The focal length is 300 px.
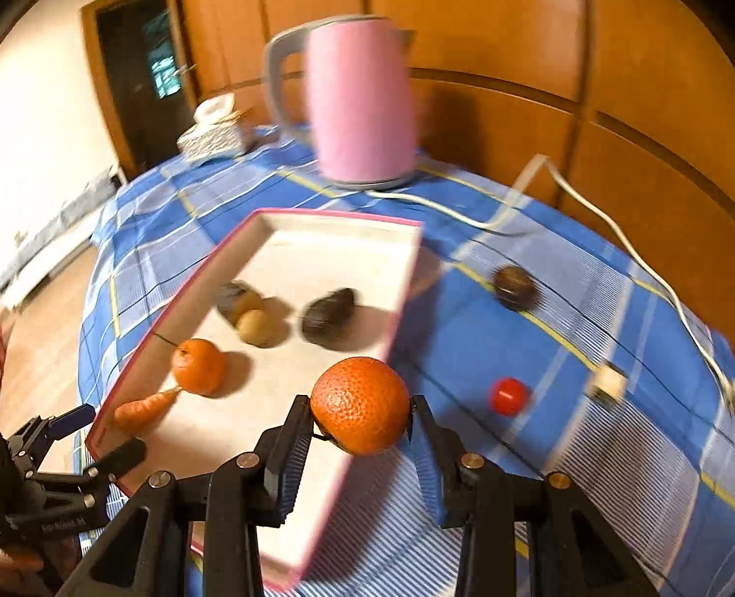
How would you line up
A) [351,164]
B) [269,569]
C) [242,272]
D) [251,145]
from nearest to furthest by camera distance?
[269,569]
[242,272]
[351,164]
[251,145]

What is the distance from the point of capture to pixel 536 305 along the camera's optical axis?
246 millimetres

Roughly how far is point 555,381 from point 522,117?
1.172ft

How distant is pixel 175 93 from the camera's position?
2636 mm

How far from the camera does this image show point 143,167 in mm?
2020

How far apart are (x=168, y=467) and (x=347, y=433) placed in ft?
0.524

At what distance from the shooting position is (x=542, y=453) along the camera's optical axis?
0.160 metres

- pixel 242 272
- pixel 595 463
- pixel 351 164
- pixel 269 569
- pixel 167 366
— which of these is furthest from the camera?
pixel 351 164

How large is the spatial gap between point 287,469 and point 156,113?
14.350 ft

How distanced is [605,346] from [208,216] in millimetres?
521

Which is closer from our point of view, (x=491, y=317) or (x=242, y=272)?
(x=491, y=317)

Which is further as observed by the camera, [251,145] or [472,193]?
[251,145]

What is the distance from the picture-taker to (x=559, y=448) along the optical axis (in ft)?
0.524

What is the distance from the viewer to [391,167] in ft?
1.205

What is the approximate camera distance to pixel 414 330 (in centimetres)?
23.1

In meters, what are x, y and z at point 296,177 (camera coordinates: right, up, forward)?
(-0.110, 0.191, 0.439)

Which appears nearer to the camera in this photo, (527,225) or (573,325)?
(573,325)

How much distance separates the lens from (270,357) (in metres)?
0.214

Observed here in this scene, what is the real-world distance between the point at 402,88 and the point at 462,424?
0.364 metres

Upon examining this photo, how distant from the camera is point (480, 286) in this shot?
26.1 centimetres

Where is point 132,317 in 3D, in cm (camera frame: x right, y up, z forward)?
(-25.7, -1.5, 25.7)

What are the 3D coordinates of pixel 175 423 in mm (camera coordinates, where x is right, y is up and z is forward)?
(-142, -90, 176)

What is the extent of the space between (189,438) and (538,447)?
24.4 cm
